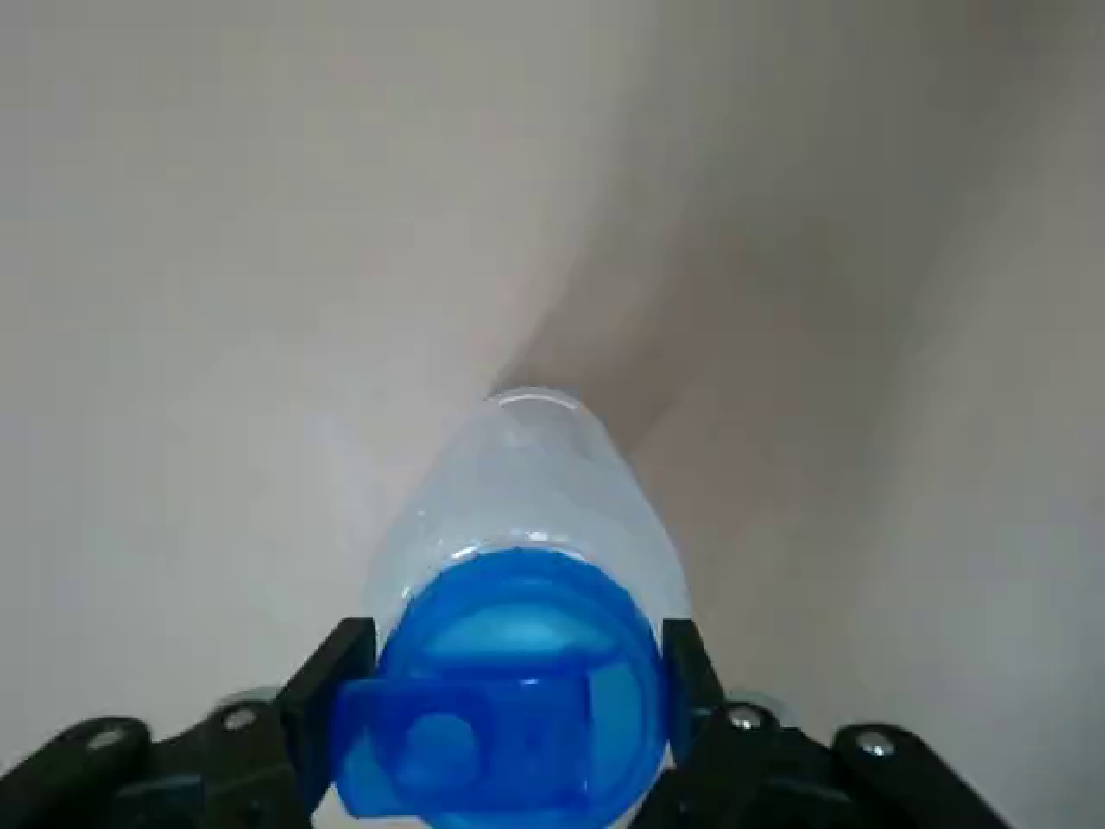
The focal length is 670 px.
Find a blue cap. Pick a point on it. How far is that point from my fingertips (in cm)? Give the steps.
Where the fingertips would meet: at (520, 641), depth ≈ 15.6 cm
Blue cap: at (508, 708), depth ≈ 12.5 cm
Forward = object depth − fingertip depth = 12.5 − 15.6 = -3.1 cm
Right of the fingertips ≈ -0.1 cm
Down from the fingertips ≈ 0.3 cm
Distance = √(forward² + right² + down²) = √((-3.1)² + (-0.1)² + 0.3²) = 3.1 cm
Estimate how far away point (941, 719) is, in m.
0.43
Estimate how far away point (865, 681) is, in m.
0.42
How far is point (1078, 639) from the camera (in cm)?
42.7
